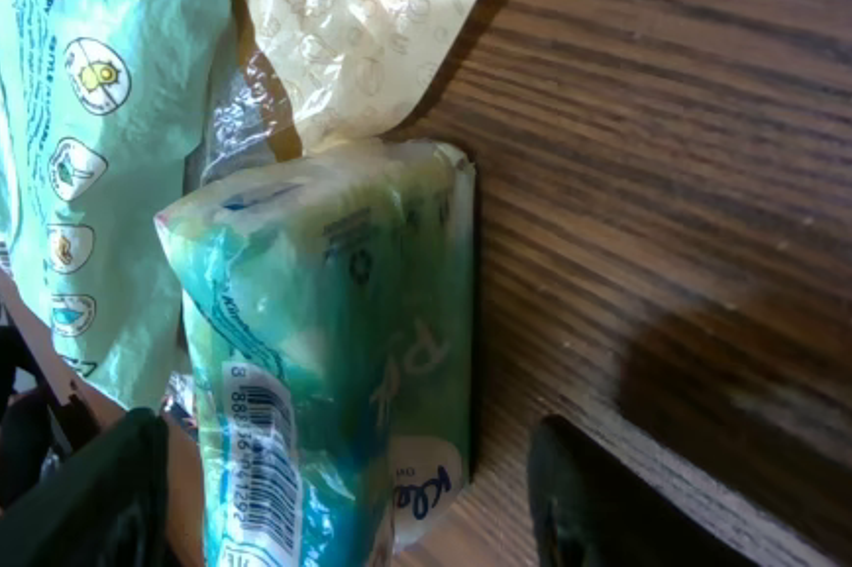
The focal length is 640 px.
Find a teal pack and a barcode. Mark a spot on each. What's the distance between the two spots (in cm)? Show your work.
Teal pack: pixel (319, 246), depth ≈ 8.6 cm
Barcode: pixel (262, 526), depth ≈ 10.2 cm
Gap in the image plane ≈ 4.7 cm
Depth gap = 10.2 - 8.6 = 1.6 cm
Total distance = √(gap in the image plane² + depth gap²) = √(4.7² + 1.6²) = 5.0 cm
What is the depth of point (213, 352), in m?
0.097
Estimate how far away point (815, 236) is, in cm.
7.3
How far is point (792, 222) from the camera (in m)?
0.075
